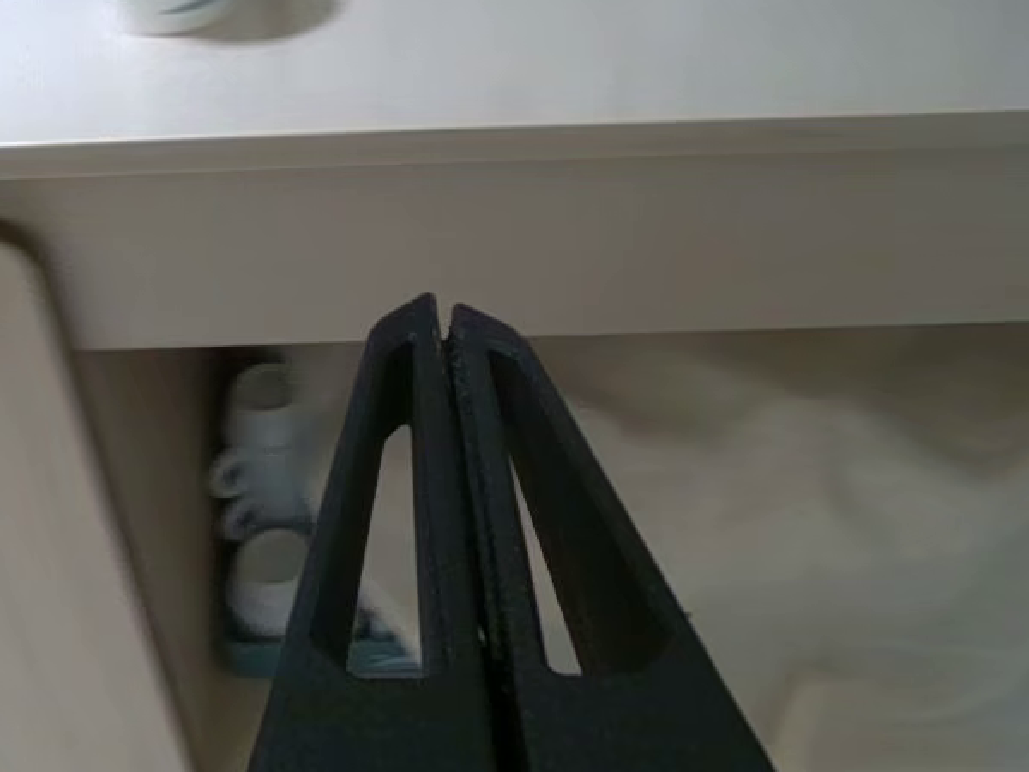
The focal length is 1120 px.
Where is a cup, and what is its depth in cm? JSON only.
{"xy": [273, 556], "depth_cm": 77.2}
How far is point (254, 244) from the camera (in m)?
0.440
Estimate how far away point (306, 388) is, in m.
0.755
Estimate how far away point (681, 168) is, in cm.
41.2
